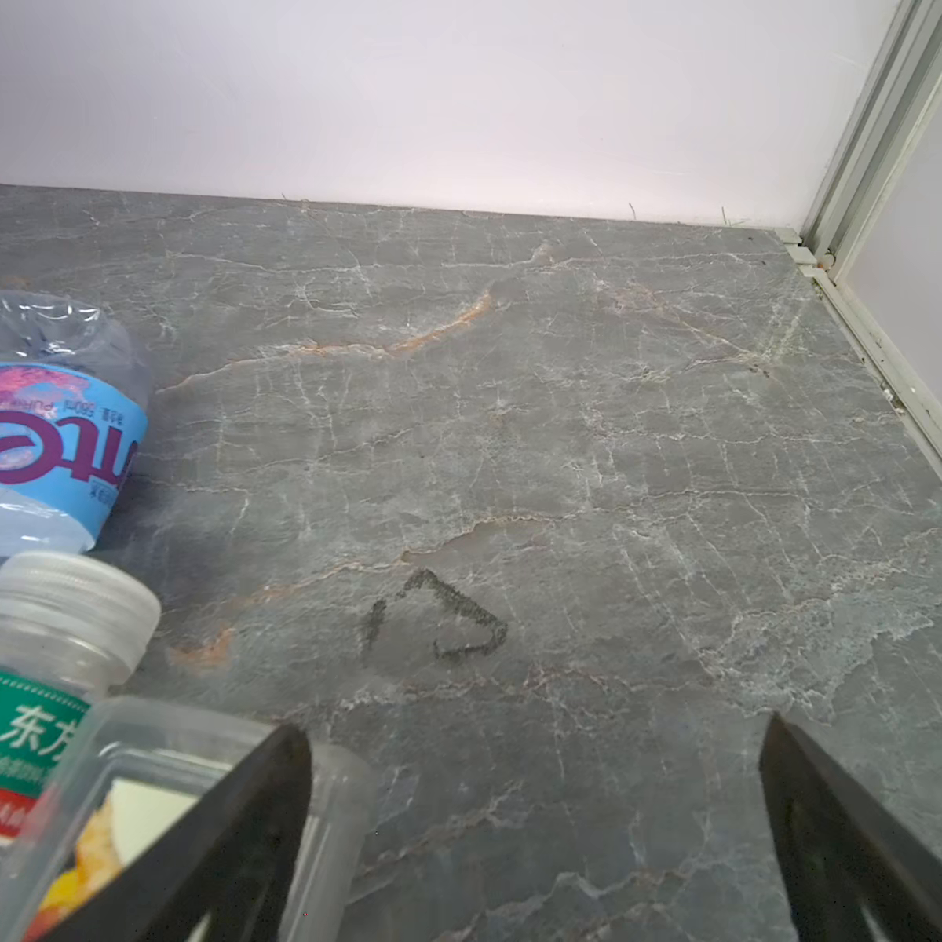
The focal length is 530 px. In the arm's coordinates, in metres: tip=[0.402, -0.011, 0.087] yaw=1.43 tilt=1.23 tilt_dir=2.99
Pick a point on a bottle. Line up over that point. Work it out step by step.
Bottle: at (22, 636)
Going straight down, the gripper lands at: (519, 844)
Offset right in the image ≈ -0.131 m
Offset up in the image ≈ 0.032 m
Image right, in the arm's axes = (cos(yaw), sin(yaw)) = (cos(1.43), sin(1.43)) = (0.140, 0.990)
Image up, in the arm's axes = (-sin(yaw), cos(yaw)) = (-0.990, 0.140)
Move = offset right · image right + offset up · image up = -0.131 · (0.140, 0.990) + 0.032 · (-0.990, 0.140) = (-0.050, -0.125) m
Target = tip + move = (0.402, -0.011) + (-0.050, -0.125) = (0.352, -0.136) m
Length of the move = √((-0.050)² + (-0.125)²) = 0.135 m
Already lined up (within 0.02 m)? 0.135 ≥ 0.02, so no
